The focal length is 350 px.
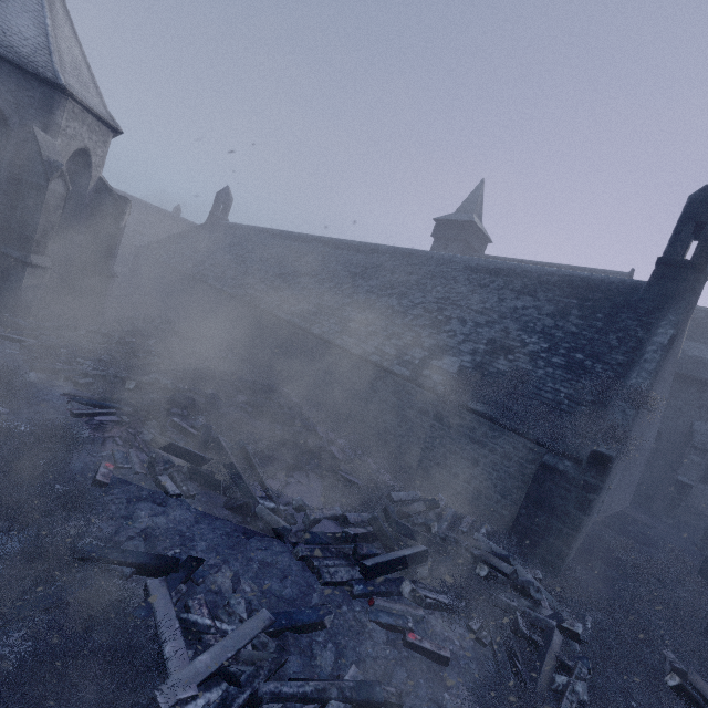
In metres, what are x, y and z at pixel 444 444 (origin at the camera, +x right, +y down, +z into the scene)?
(2.74, 2.74, 10.77)

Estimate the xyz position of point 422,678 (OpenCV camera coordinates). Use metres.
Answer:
(0.89, 4.23, 4.61)

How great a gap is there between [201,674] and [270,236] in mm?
31459

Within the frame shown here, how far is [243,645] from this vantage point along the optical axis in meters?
4.05

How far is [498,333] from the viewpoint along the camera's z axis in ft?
41.7

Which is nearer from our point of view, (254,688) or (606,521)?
(254,688)

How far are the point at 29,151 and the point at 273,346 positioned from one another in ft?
35.6

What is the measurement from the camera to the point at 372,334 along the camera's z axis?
47.4ft

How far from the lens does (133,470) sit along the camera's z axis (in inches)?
258

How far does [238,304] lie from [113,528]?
56.1ft

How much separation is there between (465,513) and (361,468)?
302 cm

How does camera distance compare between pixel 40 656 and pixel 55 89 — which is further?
pixel 55 89

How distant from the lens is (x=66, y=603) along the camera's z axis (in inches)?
154

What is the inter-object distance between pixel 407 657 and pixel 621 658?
3.76 m

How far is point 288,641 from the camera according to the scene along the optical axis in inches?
174

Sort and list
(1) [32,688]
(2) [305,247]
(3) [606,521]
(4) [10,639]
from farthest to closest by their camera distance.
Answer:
(2) [305,247], (3) [606,521], (4) [10,639], (1) [32,688]

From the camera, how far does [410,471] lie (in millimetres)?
11375

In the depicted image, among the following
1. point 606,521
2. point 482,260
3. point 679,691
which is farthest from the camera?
point 482,260

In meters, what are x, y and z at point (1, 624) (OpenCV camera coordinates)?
(-3.45, 2.65, 3.47)

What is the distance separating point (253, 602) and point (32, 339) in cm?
1132

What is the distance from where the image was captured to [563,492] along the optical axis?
322 inches

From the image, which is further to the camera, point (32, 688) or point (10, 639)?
point (10, 639)

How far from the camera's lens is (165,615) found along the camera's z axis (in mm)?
4059
